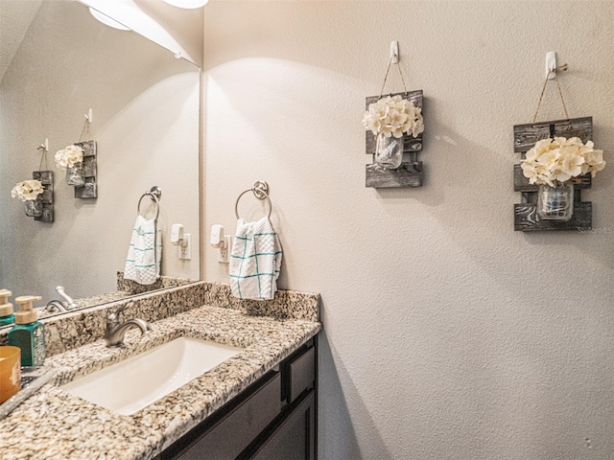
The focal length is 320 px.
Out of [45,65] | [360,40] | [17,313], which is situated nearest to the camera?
[17,313]

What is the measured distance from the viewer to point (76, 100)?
3.51 feet

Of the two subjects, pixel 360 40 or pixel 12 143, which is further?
pixel 360 40

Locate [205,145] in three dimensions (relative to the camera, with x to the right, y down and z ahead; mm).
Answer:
(-472, -396, 1514)

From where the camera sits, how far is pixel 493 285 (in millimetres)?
1056

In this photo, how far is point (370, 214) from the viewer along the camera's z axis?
47.3 inches

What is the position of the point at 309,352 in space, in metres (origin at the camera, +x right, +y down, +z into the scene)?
(0.01, 0.46, 1.21)

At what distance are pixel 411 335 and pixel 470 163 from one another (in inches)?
24.6

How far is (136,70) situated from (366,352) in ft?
4.60

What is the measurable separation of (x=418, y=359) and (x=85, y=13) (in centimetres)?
164

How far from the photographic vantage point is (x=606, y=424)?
3.11ft

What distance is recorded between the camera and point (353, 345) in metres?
1.23

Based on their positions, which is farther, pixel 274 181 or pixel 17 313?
pixel 274 181

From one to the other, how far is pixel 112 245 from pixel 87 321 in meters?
0.29

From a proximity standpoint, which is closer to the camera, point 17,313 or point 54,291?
point 17,313

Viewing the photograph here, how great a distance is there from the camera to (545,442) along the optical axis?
100cm

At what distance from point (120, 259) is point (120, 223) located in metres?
0.14

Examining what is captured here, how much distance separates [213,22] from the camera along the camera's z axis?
4.86 ft

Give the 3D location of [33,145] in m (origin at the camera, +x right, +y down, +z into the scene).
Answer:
(-0.81, -0.25, 0.97)

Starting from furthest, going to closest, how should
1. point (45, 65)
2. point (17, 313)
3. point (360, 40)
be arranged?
1. point (360, 40)
2. point (45, 65)
3. point (17, 313)

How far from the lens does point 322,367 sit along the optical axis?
1281mm

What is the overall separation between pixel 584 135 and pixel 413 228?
55 cm

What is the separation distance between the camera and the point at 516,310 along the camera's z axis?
1.03 m
